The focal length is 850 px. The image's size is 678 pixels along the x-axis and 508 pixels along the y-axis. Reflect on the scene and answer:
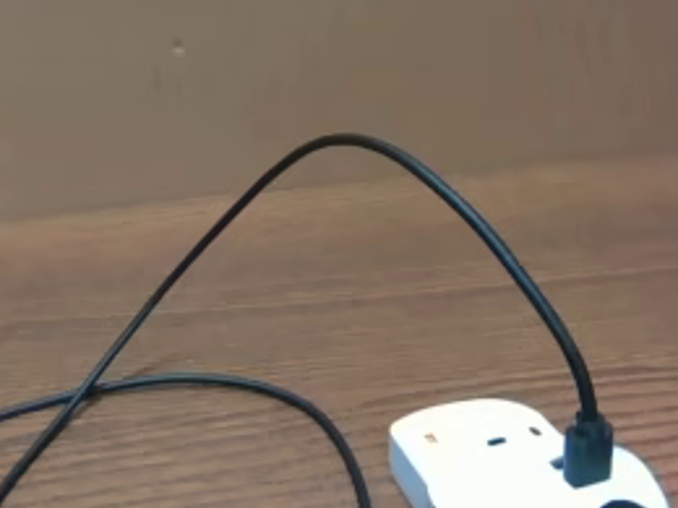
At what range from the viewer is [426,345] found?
45.6cm

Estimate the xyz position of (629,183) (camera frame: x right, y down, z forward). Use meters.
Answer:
(0.195, -0.049, 0.627)

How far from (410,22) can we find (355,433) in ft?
1.07

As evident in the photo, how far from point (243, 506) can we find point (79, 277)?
0.761ft

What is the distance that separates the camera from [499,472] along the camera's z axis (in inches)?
11.40

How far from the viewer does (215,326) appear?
1.550 ft

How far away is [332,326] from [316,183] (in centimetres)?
19.3

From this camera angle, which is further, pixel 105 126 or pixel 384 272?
pixel 105 126

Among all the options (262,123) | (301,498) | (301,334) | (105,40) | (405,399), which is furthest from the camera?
(262,123)

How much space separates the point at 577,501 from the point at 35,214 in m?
0.46

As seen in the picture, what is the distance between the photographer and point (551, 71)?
0.64 meters

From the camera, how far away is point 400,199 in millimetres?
615

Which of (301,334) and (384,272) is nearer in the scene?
(301,334)

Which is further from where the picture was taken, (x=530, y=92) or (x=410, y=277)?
(x=530, y=92)

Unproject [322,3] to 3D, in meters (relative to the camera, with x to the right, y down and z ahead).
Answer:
(-0.013, -0.173, 0.588)

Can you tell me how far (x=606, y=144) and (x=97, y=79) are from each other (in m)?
0.38

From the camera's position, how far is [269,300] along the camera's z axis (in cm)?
49.5

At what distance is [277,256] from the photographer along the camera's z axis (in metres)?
0.54

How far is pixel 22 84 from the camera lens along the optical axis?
57.0cm

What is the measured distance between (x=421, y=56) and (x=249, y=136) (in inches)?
5.29

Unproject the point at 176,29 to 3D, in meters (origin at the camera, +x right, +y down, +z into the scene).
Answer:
(-0.113, -0.156, 0.576)

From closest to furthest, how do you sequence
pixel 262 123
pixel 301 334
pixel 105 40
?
pixel 301 334
pixel 105 40
pixel 262 123

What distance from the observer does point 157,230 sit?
0.58 m
